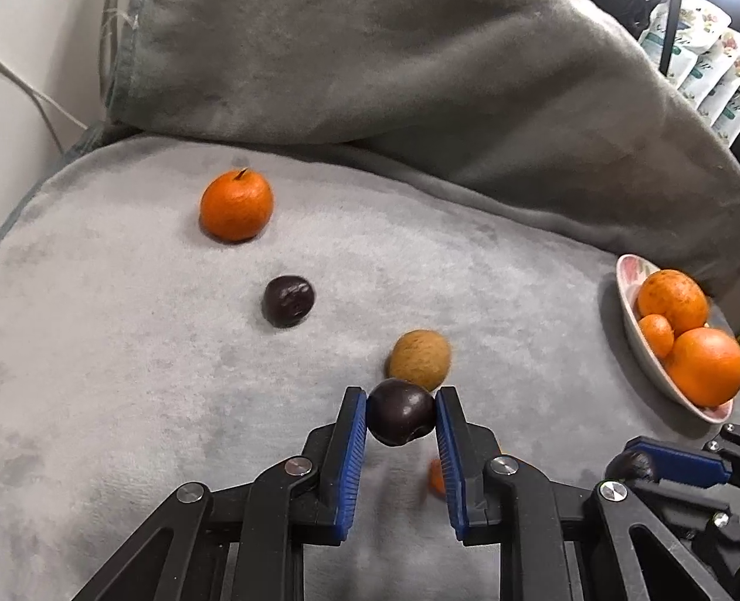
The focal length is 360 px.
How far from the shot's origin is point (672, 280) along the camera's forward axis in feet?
0.741

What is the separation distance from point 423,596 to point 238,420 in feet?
0.319

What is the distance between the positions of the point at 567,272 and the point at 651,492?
0.689ft

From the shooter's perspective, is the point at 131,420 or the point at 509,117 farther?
the point at 509,117

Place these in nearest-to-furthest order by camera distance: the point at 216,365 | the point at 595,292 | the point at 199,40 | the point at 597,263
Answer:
the point at 216,365 → the point at 199,40 → the point at 595,292 → the point at 597,263

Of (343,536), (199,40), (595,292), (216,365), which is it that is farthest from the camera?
(595,292)

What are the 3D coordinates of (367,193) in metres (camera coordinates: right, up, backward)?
(-0.002, 0.075, -0.246)

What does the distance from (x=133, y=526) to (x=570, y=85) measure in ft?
1.198

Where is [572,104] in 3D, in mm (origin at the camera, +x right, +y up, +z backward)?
(158, 160, -224)

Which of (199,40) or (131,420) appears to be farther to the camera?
(199,40)

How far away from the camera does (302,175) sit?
238mm

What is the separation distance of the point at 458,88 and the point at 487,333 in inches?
6.43

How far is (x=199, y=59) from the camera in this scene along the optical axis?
186mm

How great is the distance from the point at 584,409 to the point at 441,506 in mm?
113

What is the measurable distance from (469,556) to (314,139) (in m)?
0.264

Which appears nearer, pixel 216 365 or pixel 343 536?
pixel 343 536

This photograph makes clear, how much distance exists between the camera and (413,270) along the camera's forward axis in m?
0.210

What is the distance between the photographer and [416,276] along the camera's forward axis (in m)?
0.207

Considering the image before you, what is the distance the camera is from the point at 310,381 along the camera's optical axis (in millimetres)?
149

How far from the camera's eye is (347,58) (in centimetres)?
19.8

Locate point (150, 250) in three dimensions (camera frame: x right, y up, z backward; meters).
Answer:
(-0.116, 0.026, -0.163)

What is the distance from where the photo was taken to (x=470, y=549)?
0.378ft

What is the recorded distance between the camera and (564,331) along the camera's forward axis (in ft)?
0.715
